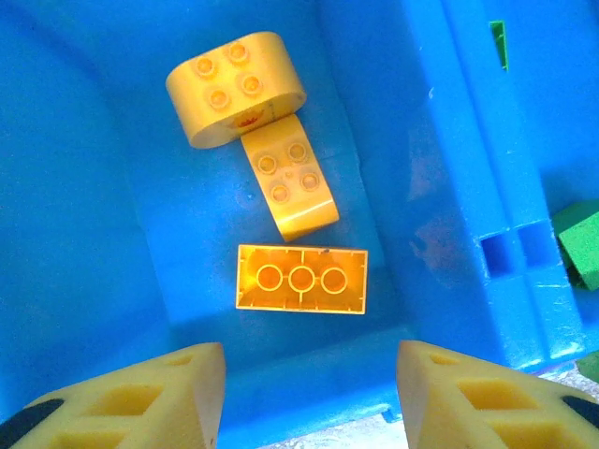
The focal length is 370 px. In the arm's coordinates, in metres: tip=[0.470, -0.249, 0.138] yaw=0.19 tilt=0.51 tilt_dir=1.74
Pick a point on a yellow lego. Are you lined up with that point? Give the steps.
Yellow lego: pixel (279, 278)
Going straight down, the gripper lands at: (307, 307)
Error right in the picture ~ -0.014 m
Error up in the picture ~ 0.014 m
Picture right, in the arm's axes = (cos(yaw), sin(yaw)) = (cos(0.19), sin(0.19)) = (0.982, 0.189)
Picture up, in the arm's axes = (-sin(yaw), cos(yaw)) = (-0.189, 0.982)
Move = error right * picture right + error up * picture up = -0.014 * (0.982, 0.189) + 0.014 * (-0.189, 0.982) = (-0.016, 0.011) m
Target = tip + move = (0.470, -0.249) + (-0.016, 0.011) = (0.454, -0.238) m
Distance to move = sqrt((-0.016)**2 + 0.011**2) = 0.019 m
Lined up (within 0.02 m)? 0.019 < 0.02, so yes
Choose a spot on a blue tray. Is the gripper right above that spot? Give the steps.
Blue tray: pixel (444, 149)
Going straight down, the gripper lands at: (307, 307)
Error right in the picture ~ 0.036 m
Error up in the picture ~ 0.055 m
Picture right, in the arm's axes = (cos(yaw), sin(yaw)) = (cos(0.19), sin(0.19)) = (0.982, 0.189)
Picture up, in the arm's axes = (-sin(yaw), cos(yaw)) = (-0.189, 0.982)
Move = error right * picture right + error up * picture up = 0.036 * (0.982, 0.189) + 0.055 * (-0.189, 0.982) = (0.025, 0.061) m
Target = tip + move = (0.470, -0.249) + (0.025, 0.061) = (0.495, -0.188) m
Distance to move = sqrt(0.025**2 + 0.061**2) = 0.066 m
Lined up (within 0.02 m)? 0.066 >= 0.02, so no
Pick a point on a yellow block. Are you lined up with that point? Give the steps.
Yellow block: pixel (240, 86)
Going straight down, the gripper lands at: (307, 307)
Error right in the picture ~ -0.030 m
Error up in the picture ~ 0.103 m
Picture right, in the arm's axes = (cos(yaw), sin(yaw)) = (cos(0.19), sin(0.19)) = (0.982, 0.189)
Picture up, in the arm's axes = (-sin(yaw), cos(yaw)) = (-0.189, 0.982)
Move = error right * picture right + error up * picture up = -0.030 * (0.982, 0.189) + 0.103 * (-0.189, 0.982) = (-0.049, 0.095) m
Target = tip + move = (0.470, -0.249) + (-0.049, 0.095) = (0.421, -0.154) m
Distance to move = sqrt((-0.049)**2 + 0.095**2) = 0.107 m
Lined up (within 0.02 m)? 0.107 >= 0.02, so no
